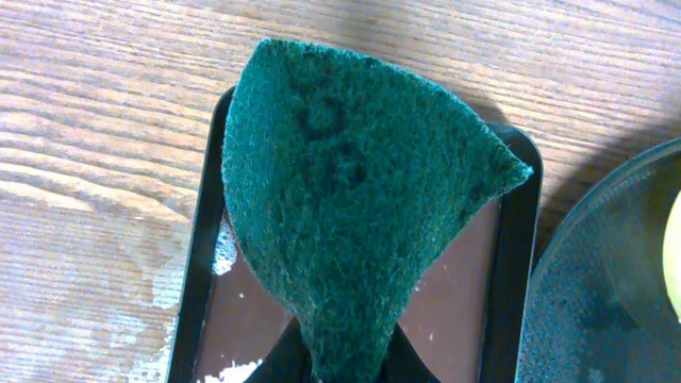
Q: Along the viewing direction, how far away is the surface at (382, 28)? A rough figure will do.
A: 24 cm
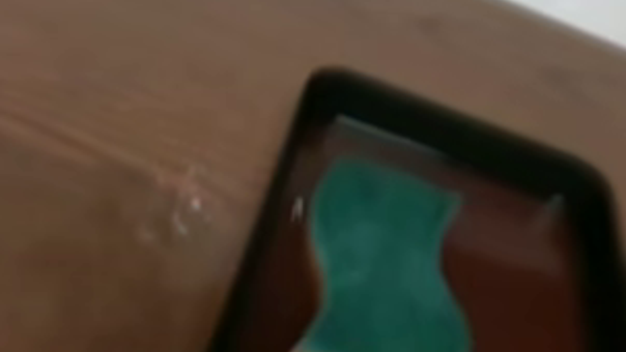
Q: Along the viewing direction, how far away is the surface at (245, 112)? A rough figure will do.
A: 39 cm
